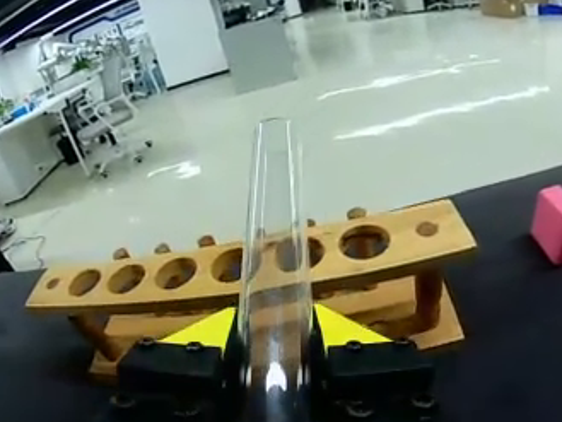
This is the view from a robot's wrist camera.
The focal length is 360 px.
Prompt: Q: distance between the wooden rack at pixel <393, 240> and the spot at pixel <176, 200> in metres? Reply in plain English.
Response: Straight line: 2.1 metres.

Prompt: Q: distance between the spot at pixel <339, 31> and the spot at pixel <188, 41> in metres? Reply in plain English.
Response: Straight line: 2.3 metres.

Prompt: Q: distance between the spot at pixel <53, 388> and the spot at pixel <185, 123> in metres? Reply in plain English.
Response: Straight line: 3.4 metres.

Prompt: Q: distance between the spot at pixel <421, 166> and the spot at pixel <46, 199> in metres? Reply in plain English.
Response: Straight line: 3.0 metres.

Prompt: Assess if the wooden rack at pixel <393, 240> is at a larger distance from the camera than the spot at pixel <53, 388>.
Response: no

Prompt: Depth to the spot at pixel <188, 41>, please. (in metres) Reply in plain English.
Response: Maybe 4.4 metres.

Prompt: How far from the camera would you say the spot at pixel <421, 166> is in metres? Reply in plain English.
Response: Around 1.8 metres.

